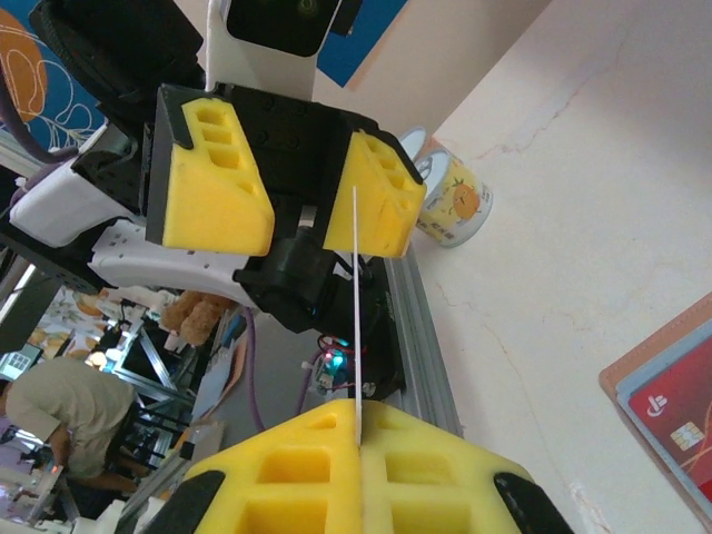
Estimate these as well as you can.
Let me know the depth of the spot at <414, 319>. Use inches.
16.6
Let me know the depth of the spot at <91, 217>. Use inches.
14.7
Let me know the depth of the spot at <58, 99>. Use inches.
24.5
Let me know the depth of the spot at <603, 396>. Use inches.
9.3
Let me know the depth of the spot at <585, 463>. Use inches.
8.9
Let me know the depth of the spot at <303, 100>. Use inches.
7.7
Say the depth of the spot at <295, 209>. Use inches.
8.6
Can you measure the spot at <295, 209> to the spot at <91, 217>, in inches?
9.9
